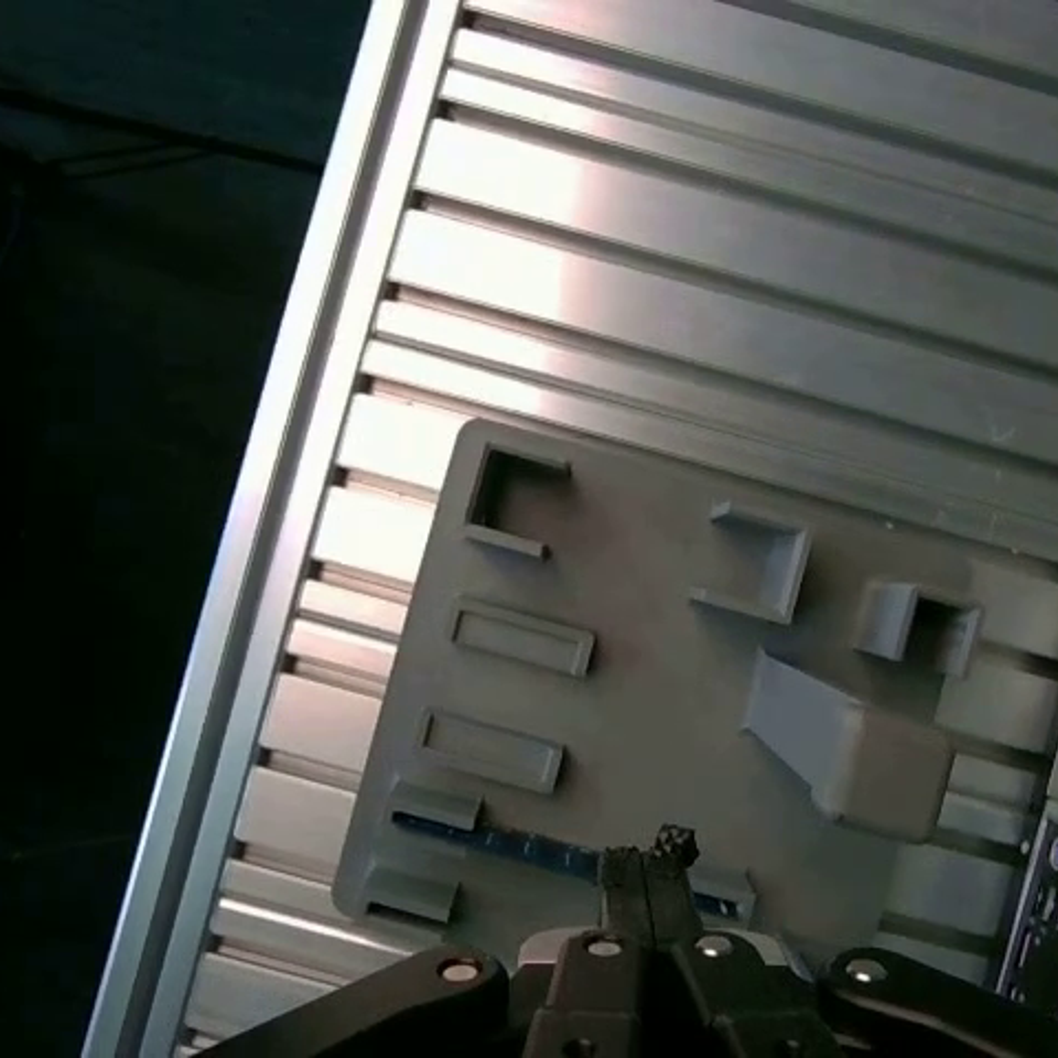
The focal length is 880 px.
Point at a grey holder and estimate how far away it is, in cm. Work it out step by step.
Pixel: (876, 765)
Endpoints: (818, 806), (862, 703)
Apparent size = √((862 − 818)² + (806 − 703)²) = 112 px
True size ≈ 2.8 cm
Distance from the camera = focal length × true size ÷ apparent size = 880 × 2.8 ÷ 112 = 22.0 cm
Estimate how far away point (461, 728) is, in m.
0.34
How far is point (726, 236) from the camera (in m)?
0.36
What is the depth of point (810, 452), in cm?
36.0
